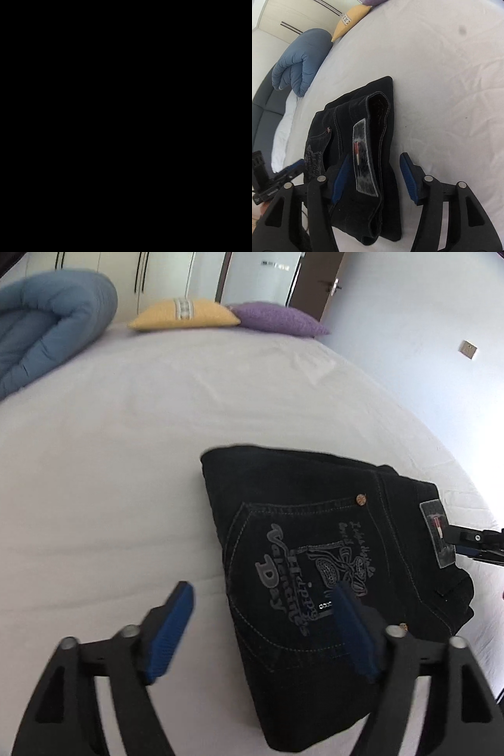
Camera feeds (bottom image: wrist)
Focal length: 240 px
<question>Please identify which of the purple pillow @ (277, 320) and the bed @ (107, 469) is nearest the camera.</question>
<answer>The bed sits closer.</answer>
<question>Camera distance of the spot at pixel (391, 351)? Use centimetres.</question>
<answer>Looks like 133.6cm.</answer>
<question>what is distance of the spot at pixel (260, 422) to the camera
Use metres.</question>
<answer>Close to 0.327m.</answer>
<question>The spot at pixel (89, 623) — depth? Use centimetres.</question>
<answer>About 13.2cm from the camera.</answer>
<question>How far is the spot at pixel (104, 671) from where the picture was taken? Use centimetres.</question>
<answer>Estimated at 5.0cm.</answer>
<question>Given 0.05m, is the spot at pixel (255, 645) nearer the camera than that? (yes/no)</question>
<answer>No.</answer>
